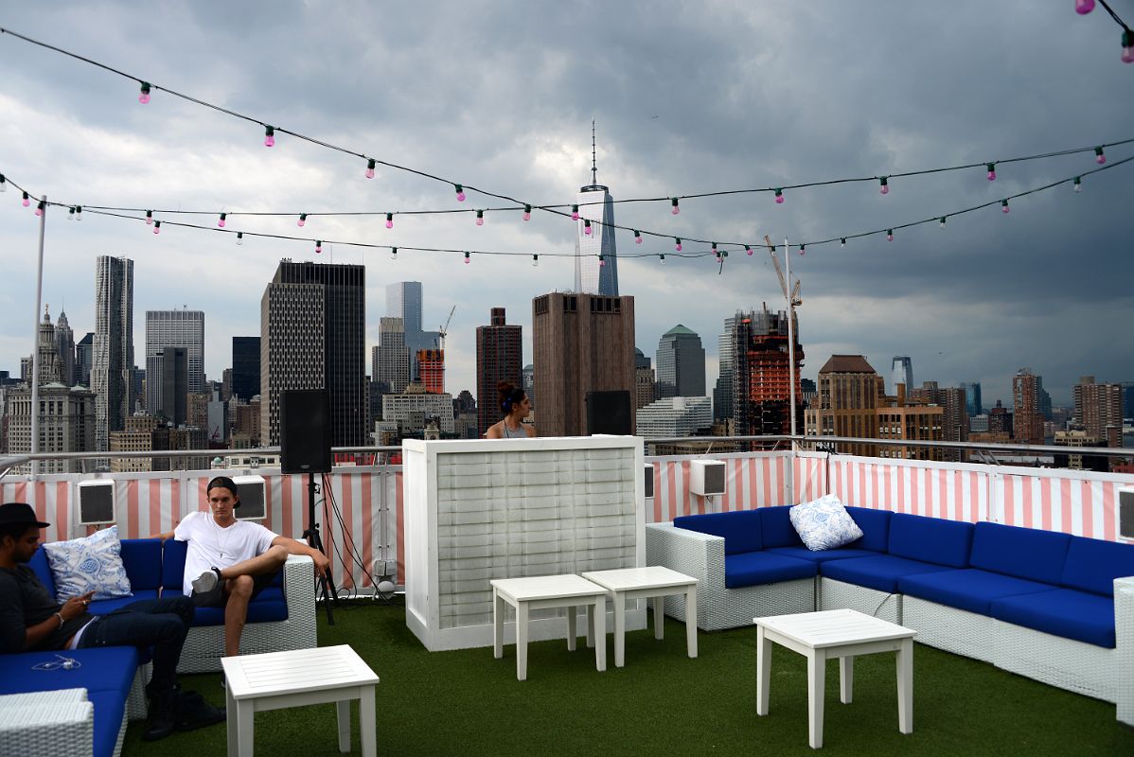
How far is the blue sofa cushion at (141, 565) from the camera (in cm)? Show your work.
Opposite edges: (141, 539), (141, 598)
Real size ≈ 33.5 cm
Apparent size = 598 - 539 = 59 px
Focal length ≈ 850 px
Depth = focal length * real size / apparent size = 850 * 33.5 / 59 = 482.6 cm
